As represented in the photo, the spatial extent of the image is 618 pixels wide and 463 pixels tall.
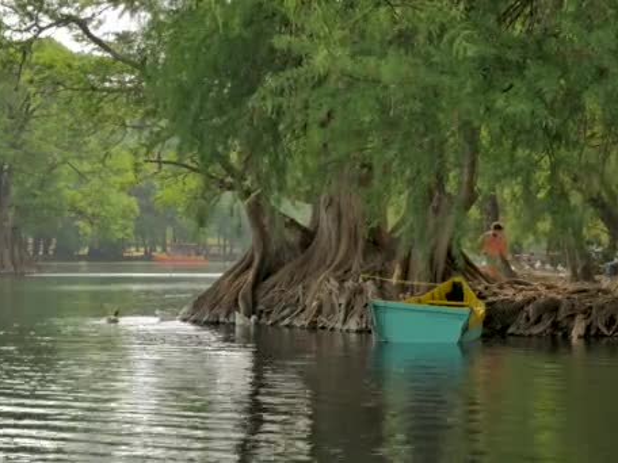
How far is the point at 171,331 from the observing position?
29377mm

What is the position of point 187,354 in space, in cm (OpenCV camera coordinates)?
(-210, 212, 2301)

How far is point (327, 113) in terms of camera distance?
63.6ft

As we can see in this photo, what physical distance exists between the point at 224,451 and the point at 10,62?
22980 mm

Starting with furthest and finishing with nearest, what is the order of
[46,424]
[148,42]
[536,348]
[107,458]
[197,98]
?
[148,42]
[536,348]
[197,98]
[46,424]
[107,458]

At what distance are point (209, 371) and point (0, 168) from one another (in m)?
59.2

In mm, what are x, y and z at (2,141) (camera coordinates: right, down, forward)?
(-16239, -4768, 70338)

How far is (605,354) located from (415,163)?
6761 millimetres

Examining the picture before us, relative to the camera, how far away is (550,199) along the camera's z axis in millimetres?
23278

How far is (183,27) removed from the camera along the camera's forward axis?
1965cm

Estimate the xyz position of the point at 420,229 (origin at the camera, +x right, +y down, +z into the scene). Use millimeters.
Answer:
(2003, -36, 23897)

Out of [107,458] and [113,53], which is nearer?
[107,458]

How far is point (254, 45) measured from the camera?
63.0 feet

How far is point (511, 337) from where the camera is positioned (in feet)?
88.7

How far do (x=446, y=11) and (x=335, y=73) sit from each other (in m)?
2.02

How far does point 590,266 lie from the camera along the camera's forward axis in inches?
1561

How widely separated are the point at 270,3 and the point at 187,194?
23226 millimetres

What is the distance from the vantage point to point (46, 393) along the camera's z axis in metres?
16.6

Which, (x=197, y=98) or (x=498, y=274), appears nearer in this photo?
(x=197, y=98)

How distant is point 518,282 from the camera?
1222 inches

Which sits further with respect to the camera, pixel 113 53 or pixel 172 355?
pixel 113 53

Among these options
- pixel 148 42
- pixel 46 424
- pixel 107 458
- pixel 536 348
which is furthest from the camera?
pixel 148 42

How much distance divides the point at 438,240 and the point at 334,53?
39.3 feet
